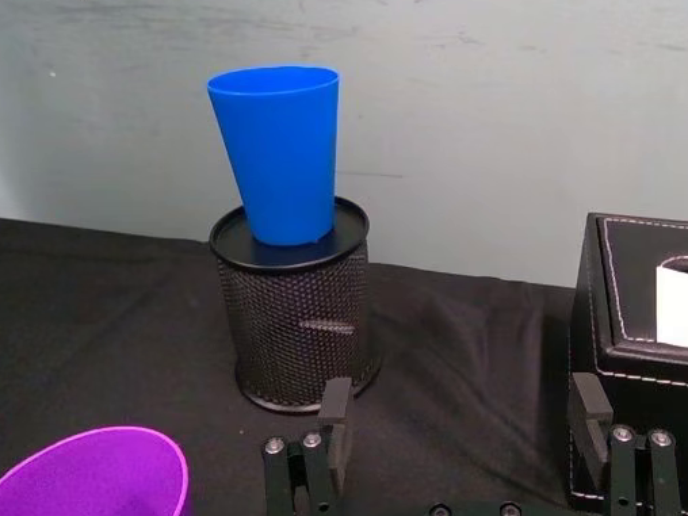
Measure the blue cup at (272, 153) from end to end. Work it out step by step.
Actual size ≈ 9.8 cm
Edges: (272, 67), (272, 244)
Size in pixels = 244 − 67 = 177 px
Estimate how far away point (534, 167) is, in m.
0.699
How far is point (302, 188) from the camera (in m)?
0.261
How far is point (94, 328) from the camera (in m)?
0.365
